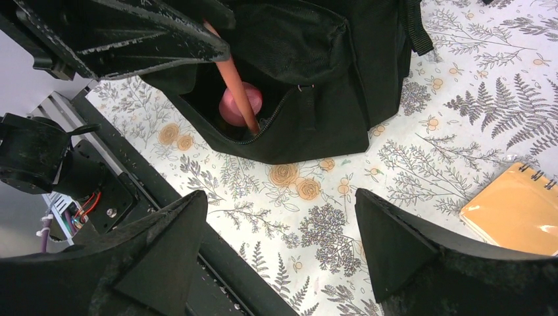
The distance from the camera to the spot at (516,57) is 0.344 m.
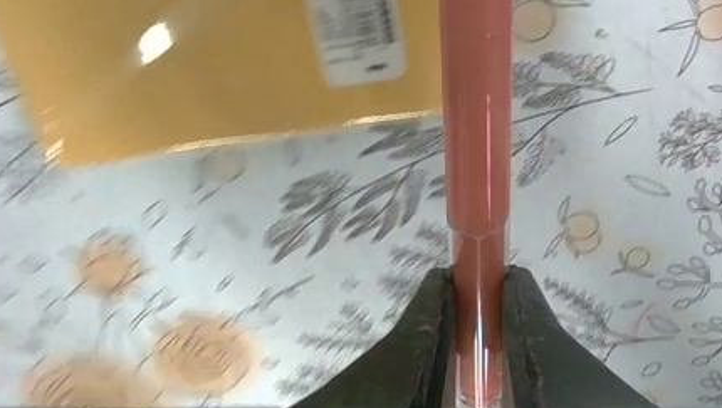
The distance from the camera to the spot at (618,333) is 0.214 m.
